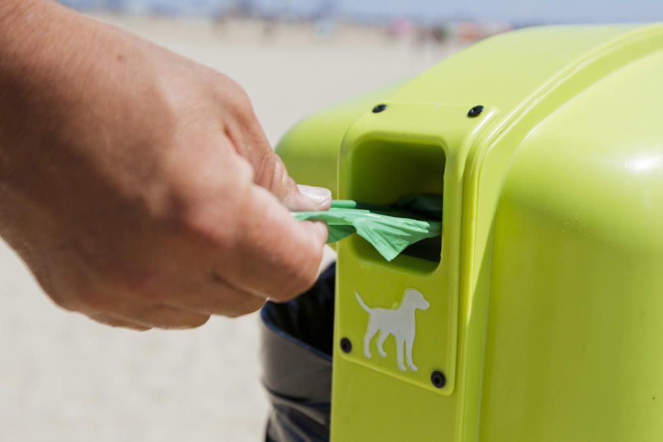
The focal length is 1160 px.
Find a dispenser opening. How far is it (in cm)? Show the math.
Position in the image: (400, 184)
Edge pixels: (379, 139), (435, 266)
Span in pixels = √((435 - 379)² + (266 - 139)²) = 139 px
True span ≈ 9.0 cm
Depth = focal length × true span / span in pixels = 1160 × 9.0 / 139 = 75.1 cm
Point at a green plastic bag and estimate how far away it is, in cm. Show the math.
Position in the image: (382, 222)
Edge pixels: (293, 214), (441, 224)
Span in pixels = √((441 - 293)² + (224 - 214)²) = 148 px
True span ≈ 8.8 cm
Depth = focal length × true span / span in pixels = 1160 × 8.8 / 148 = 69.0 cm
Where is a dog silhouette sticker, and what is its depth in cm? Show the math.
Position in the image: (394, 326)
Edge pixels: (383, 357), (408, 288)
Span in pixels = √((408 - 383)² + (357 - 288)²) = 73 px
True span ≈ 4.5 cm
Depth = focal length × true span / span in pixels = 1160 × 4.5 / 73 = 71.5 cm
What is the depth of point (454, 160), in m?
0.669
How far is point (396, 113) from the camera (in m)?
0.723
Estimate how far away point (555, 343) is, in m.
0.664
